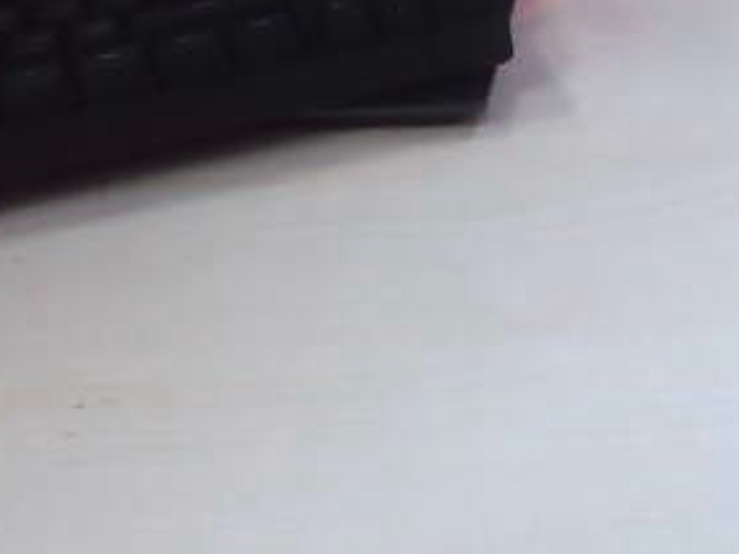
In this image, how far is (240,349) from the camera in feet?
1.10

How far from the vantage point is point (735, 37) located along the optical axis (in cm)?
44.8

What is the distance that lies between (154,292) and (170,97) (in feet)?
0.23

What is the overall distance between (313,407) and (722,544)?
112mm

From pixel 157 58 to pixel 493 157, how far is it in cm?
11.1

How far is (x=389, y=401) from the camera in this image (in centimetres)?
30.9

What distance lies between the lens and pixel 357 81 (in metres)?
0.40

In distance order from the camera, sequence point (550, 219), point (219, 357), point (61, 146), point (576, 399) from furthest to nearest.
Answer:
point (61, 146) > point (550, 219) > point (219, 357) > point (576, 399)

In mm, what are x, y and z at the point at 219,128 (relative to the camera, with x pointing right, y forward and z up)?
(-48, 402, 49)

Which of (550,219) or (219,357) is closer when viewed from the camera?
(219,357)

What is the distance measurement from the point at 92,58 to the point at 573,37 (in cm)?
18.2

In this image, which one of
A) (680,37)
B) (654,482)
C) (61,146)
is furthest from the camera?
(680,37)

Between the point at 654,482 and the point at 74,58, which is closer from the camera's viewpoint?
the point at 654,482

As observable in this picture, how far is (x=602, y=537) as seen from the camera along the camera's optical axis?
26.2cm

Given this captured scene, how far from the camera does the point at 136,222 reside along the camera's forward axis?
1.290 ft

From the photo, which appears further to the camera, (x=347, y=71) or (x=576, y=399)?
(x=347, y=71)

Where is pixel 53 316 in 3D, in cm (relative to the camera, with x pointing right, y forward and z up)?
(-8.9, 35.9, -1.1)

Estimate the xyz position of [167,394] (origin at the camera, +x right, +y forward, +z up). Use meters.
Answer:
(-0.052, 0.324, -0.031)

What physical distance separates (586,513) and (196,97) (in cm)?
19.8

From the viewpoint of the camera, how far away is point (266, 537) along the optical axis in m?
0.28

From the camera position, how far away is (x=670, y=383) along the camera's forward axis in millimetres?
298

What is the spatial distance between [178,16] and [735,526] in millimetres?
250

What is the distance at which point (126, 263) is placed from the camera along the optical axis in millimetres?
375
